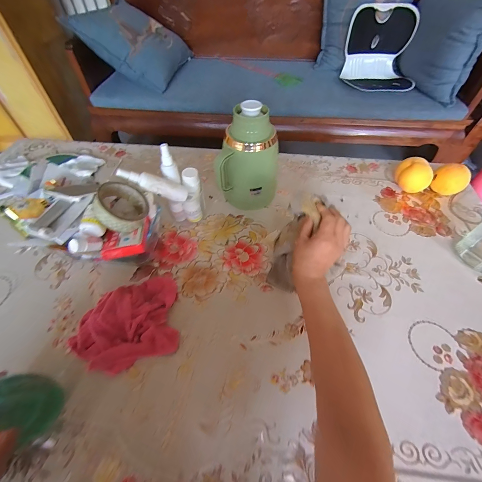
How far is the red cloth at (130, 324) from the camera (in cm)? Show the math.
Edge pixels: (68, 342), (174, 302)
Physical size ≈ 20.0 cm
Size in the image = √((174 − 68)² + (342 − 302)²) = 113 px
Focal length ≈ 240 px
Distance from the camera = focal length × physical size / size in the image = 240 × 20.0 / 113 = 42.5 cm
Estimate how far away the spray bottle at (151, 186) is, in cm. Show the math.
Edge pixels: (116, 170), (187, 197)
Physical size ≈ 15.7 cm
Size in the image = √((187 − 116)² + (197 − 170)²) = 76 px
Distance from the camera = focal length × physical size / size in the image = 240 × 15.7 / 76 = 49.6 cm
